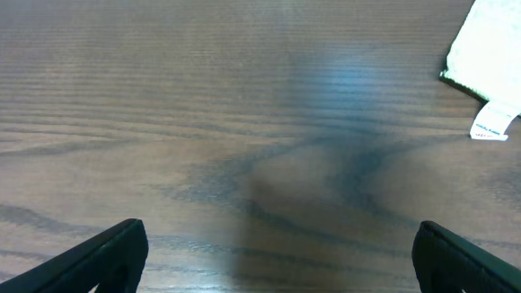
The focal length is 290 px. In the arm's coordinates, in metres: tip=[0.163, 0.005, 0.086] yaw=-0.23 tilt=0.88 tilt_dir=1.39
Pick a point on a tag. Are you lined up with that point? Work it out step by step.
Tag: pixel (497, 114)
Spot straight below the gripper: (282, 248)
Error right in the image ≈ 0.158 m
Error up in the image ≈ 0.092 m
Image right, in the arm's axes = (cos(yaw), sin(yaw)) = (cos(-0.23), sin(-0.23)) = (0.974, -0.228)
Image up, in the arm's axes = (-sin(yaw), cos(yaw)) = (0.228, 0.974)
Move = error right × image right + error up × image up = 0.158 × (0.974, -0.228) + 0.092 × (0.228, 0.974) = (0.175, 0.054) m
New position = tip + move = (0.163, 0.005) + (0.175, 0.054) = (0.338, 0.059) m
Distance to move = √(0.175² + 0.054²) = 0.183 m
Lined up (within 0.02 m)? 0.183 ≥ 0.02, so no
